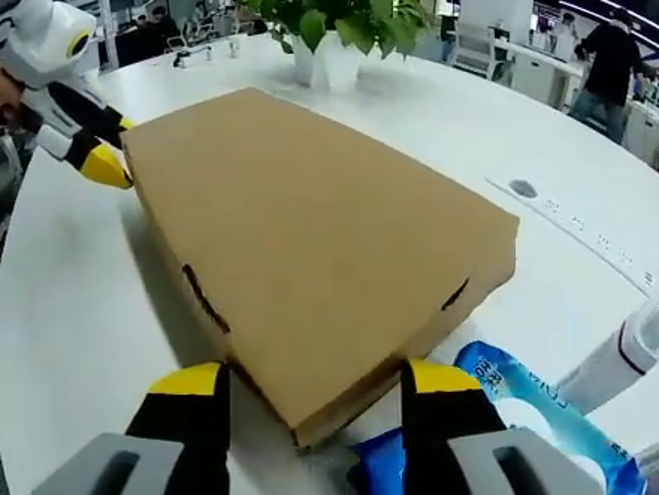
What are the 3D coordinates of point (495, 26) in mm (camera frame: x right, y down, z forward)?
(2755, -3489, 3619)

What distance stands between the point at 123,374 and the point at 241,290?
13.7 centimetres

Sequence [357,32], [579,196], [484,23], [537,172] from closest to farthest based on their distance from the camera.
[579,196]
[537,172]
[357,32]
[484,23]

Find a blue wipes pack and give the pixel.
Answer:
(570, 423)

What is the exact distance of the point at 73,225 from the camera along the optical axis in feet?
0.902

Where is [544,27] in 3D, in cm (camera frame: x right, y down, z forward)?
(395.1, -380.5, 358.2)

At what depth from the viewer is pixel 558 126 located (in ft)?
1.801

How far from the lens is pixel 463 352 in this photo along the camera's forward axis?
15.9 cm

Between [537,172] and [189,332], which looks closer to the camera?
[189,332]

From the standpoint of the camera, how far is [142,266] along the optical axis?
0.239 metres

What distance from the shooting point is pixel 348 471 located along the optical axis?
13.7 centimetres

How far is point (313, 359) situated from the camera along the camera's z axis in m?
0.098

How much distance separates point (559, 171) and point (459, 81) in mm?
477

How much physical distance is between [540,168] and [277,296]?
0.454 meters

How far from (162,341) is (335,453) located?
13.6 centimetres

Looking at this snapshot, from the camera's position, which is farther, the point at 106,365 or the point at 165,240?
the point at 106,365

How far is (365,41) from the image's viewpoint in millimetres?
485

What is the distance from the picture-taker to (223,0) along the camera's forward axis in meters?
4.622
